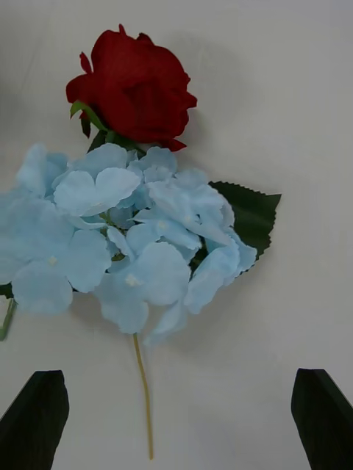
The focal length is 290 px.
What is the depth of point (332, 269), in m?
0.22
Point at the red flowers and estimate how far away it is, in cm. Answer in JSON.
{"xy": [136, 84], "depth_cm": 17.8}
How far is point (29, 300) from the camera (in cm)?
15.7
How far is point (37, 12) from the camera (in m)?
0.26
